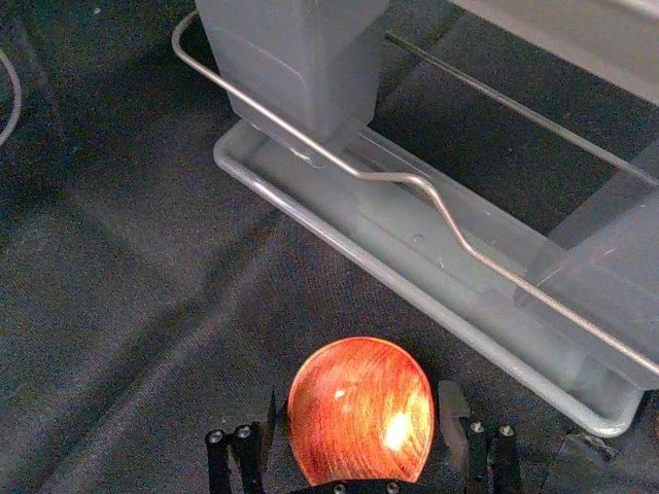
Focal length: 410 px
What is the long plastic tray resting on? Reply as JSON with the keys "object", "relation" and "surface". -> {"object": "long plastic tray", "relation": "on", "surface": "black cloth"}
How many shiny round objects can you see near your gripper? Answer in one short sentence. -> There is one shiny round object near your gripper.
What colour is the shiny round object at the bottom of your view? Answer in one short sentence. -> The shiny round object is orange-red.
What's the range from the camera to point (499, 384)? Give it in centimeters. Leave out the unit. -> 18.9
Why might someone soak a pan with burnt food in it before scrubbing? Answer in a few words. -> To loosen the stuck food
